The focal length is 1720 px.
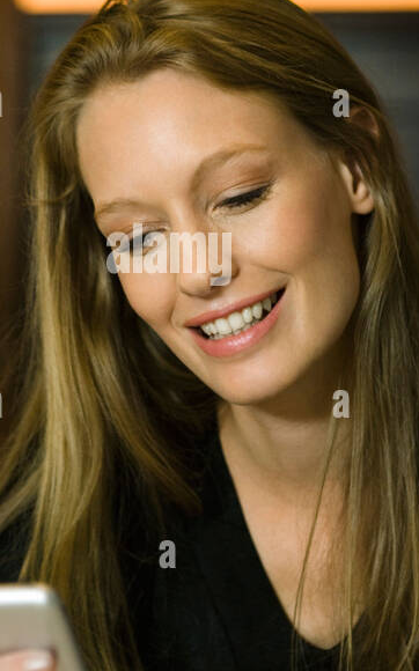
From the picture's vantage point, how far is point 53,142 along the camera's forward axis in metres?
1.62

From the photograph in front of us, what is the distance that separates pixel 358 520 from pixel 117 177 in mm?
357

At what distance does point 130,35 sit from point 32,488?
0.42 meters

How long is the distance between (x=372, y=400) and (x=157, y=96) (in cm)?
33

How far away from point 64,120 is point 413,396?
1.35 ft

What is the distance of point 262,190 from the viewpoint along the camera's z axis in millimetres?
1497

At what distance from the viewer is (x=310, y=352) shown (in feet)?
4.95

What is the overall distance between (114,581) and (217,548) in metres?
0.13

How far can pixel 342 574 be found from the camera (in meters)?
1.51

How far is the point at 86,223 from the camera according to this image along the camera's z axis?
1.67 m

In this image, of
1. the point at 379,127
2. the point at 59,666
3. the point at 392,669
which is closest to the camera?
the point at 59,666

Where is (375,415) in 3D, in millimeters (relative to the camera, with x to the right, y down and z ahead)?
(147, 71, 1534)

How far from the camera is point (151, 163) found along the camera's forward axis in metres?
1.45

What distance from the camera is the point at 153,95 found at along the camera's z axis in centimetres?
149

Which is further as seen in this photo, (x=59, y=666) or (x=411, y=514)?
(x=411, y=514)

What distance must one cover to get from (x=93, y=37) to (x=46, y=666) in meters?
0.87

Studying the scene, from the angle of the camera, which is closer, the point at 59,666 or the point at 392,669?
the point at 59,666

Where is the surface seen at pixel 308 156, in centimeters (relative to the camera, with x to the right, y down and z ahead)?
(9, -16, 156)

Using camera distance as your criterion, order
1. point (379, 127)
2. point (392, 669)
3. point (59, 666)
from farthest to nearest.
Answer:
point (379, 127) > point (392, 669) > point (59, 666)

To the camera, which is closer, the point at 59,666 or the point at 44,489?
the point at 59,666

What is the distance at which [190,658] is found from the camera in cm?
154

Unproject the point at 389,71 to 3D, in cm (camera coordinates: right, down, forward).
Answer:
(71, -105, 684)

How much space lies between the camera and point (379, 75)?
6874mm
